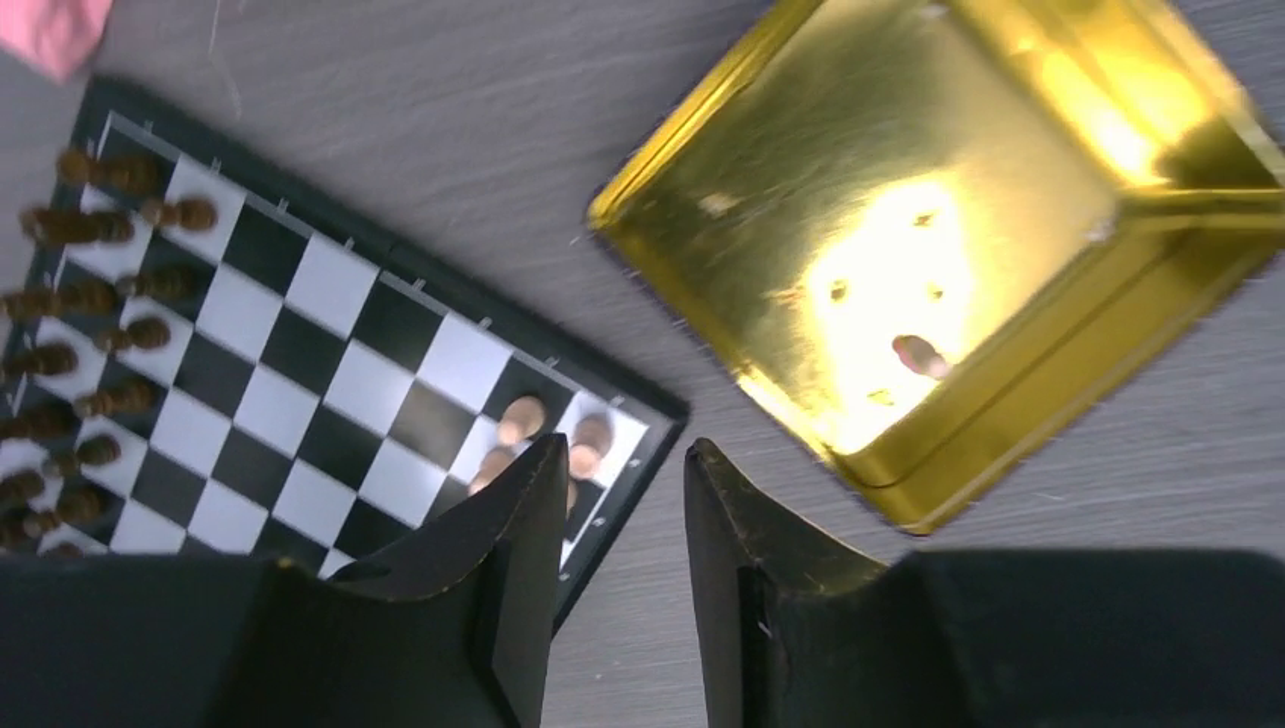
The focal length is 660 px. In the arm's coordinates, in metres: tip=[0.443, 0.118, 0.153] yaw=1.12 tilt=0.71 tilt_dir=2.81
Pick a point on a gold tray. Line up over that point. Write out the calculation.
Gold tray: pixel (970, 175)
Where the gripper would land: (659, 361)
Error right in the picture ≈ 0.121 m
Error up in the picture ≈ 0.076 m
Picture right, in the arm's axes = (cos(yaw), sin(yaw)) = (cos(1.12), sin(1.12)) = (0.436, 0.900)
Picture up, in the arm's axes = (-sin(yaw), cos(yaw)) = (-0.900, 0.436)
Move = error right × picture right + error up × picture up = 0.121 × (0.436, 0.900) + 0.076 × (-0.900, 0.436) = (-0.016, 0.142) m
Target = tip + move = (0.443, 0.118) + (-0.016, 0.142) = (0.427, 0.260) m
Length of the move = √((-0.016)² + 0.142²) = 0.143 m
Lined up before moving (within 0.02 m)? 0.143 ≥ 0.02, so no
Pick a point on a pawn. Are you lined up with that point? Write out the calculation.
Pawn: pixel (523, 413)
Where the gripper would land: (659, 361)
Error right in the picture ≈ -0.053 m
Error up in the picture ≈ -0.018 m
Picture right, in the arm's axes = (cos(yaw), sin(yaw)) = (cos(1.12), sin(1.12)) = (0.436, 0.900)
Picture up, in the arm's axes = (-sin(yaw), cos(yaw)) = (-0.900, 0.436)
Move = error right × picture right + error up × picture up = -0.053 × (0.436, 0.900) + (-0.018) × (-0.900, 0.436) = (-0.007, -0.056) m
Target = tip + move = (0.443, 0.118) + (-0.007, -0.056) = (0.436, 0.062) m
Length of the move = √((-0.007)² + (-0.056)²) = 0.056 m
Lined up (within 0.02 m)? 0.056 ≥ 0.02, so no
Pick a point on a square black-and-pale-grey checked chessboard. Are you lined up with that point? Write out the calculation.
Square black-and-pale-grey checked chessboard: pixel (346, 363)
Where the gripper would land: (659, 361)
Error right in the picture ≈ -0.133 m
Error up in the picture ≈ 0.000 m
Picture right, in the arm's axes = (cos(yaw), sin(yaw)) = (cos(1.12), sin(1.12)) = (0.436, 0.900)
Picture up, in the arm's axes = (-sin(yaw), cos(yaw)) = (-0.900, 0.436)
Move = error right × picture right + error up × picture up = -0.133 × (0.436, 0.900) + 0.000 × (-0.900, 0.436) = (-0.058, -0.120) m
Target = tip + move = (0.443, 0.118) + (-0.058, -0.120) = (0.385, -0.002) m
Length of the move = √((-0.058)² + (-0.120)²) = 0.133 m
Lined up (within 0.02 m)? 0.133 ≥ 0.02, so no
